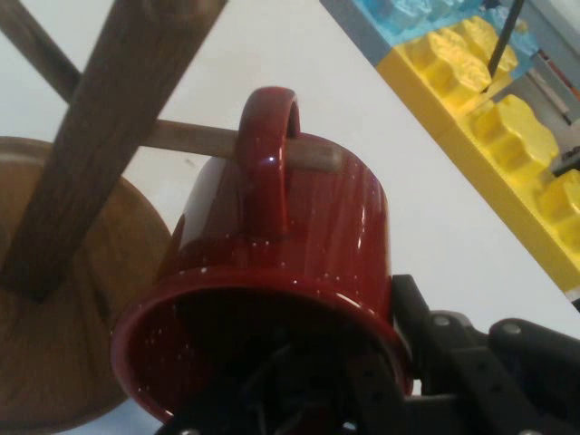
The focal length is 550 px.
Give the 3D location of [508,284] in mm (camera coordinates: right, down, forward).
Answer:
(189, 58, 479)

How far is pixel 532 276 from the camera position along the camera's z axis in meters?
0.51

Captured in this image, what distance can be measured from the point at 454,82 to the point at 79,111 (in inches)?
41.77

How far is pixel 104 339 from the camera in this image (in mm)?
255

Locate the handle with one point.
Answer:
[267, 154]

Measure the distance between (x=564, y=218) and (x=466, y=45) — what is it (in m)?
0.46

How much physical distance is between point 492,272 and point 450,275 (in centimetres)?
5.7

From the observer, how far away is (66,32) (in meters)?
0.36

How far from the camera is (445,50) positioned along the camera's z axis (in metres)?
1.15

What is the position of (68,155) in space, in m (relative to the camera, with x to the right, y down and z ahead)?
(-0.070, -0.019, 0.175)

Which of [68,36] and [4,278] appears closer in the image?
[4,278]

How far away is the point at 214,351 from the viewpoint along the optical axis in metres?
0.20

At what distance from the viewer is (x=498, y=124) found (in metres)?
1.08

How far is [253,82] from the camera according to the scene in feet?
1.40

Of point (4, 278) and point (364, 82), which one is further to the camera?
point (364, 82)

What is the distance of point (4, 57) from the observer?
1.049ft

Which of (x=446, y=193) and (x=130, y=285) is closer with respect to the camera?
(x=130, y=285)

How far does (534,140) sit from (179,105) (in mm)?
932
